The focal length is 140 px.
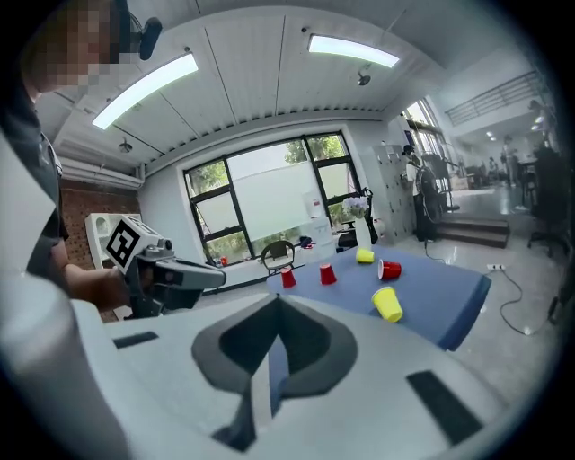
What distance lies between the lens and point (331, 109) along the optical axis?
2.171m

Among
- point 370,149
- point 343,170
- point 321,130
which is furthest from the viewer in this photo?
point 343,170

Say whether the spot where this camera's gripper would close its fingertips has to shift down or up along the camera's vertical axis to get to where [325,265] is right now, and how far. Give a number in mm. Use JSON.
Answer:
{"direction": "down", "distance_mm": 106}

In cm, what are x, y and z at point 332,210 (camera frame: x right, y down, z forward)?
(120.1, -41.4, 288.0)

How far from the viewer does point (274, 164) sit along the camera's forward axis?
264.0 centimetres

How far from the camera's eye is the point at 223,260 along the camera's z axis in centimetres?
262.2

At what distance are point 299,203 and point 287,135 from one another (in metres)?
1.434

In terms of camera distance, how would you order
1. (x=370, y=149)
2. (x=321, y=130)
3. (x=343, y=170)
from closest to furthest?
(x=370, y=149)
(x=321, y=130)
(x=343, y=170)

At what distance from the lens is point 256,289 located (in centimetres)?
219.5

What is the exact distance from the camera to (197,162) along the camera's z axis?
2.302 meters

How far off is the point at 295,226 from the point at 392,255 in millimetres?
2200

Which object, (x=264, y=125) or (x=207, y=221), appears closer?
(x=264, y=125)

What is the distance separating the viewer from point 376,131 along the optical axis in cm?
237.9

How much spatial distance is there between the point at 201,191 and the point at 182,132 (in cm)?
120.0

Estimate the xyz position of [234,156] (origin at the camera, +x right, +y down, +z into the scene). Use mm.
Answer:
(-924, -1496, 2525)

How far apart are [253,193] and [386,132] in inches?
141.39

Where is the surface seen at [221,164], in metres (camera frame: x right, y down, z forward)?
(-1.183, -1.329, 2.518)

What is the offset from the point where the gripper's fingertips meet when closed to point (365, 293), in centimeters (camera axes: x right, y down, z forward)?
(31.2, 17.4, 29.9)

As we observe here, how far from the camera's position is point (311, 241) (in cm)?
256.6

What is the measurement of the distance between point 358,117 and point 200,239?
4315 mm

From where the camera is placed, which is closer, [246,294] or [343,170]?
[246,294]

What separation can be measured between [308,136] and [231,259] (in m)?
3.136

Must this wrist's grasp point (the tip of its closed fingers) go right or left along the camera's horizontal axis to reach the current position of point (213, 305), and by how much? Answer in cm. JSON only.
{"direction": "left", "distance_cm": 108.9}

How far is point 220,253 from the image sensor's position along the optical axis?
266.9 cm

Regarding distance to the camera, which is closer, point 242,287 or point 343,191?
point 242,287

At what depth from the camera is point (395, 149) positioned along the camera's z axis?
1.979 m

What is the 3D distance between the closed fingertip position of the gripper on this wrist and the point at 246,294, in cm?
232.8
